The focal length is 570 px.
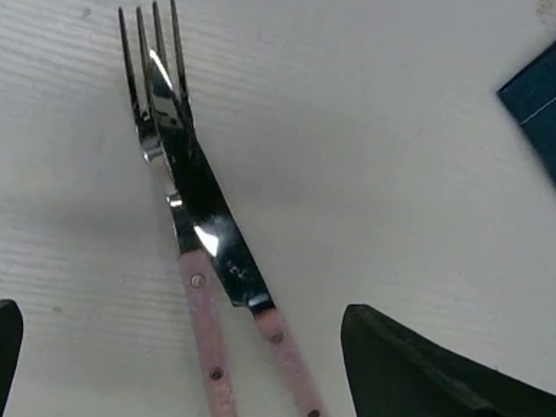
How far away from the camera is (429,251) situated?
0.272m

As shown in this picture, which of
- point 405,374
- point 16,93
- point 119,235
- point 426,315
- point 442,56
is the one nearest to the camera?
point 405,374

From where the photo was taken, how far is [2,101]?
0.211m

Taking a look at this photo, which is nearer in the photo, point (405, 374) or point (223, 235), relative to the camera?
point (405, 374)

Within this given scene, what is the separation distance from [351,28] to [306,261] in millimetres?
100

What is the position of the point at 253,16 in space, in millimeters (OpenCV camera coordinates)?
(-10, -77, 232)

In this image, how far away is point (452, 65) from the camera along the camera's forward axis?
258 mm

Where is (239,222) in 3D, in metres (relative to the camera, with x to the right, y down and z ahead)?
(-0.017, 0.006, 0.246)

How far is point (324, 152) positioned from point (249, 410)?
125mm

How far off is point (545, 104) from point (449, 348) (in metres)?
0.120

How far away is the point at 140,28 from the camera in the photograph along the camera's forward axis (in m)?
0.218

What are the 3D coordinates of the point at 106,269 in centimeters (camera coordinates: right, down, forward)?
(-7.4, 2.6, 23.4)

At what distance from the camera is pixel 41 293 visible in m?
0.228

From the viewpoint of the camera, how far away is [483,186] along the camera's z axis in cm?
27.3

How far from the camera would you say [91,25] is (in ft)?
0.708

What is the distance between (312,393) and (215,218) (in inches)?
3.87

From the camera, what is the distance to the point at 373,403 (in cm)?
12.3

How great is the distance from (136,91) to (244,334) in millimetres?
117

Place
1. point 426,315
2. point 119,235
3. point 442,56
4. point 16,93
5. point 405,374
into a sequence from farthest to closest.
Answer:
point 426,315, point 442,56, point 119,235, point 16,93, point 405,374

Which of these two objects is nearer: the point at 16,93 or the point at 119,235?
the point at 16,93

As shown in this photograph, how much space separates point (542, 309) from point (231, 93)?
0.618 ft

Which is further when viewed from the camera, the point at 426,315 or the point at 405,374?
the point at 426,315

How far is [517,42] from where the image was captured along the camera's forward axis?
0.264 m
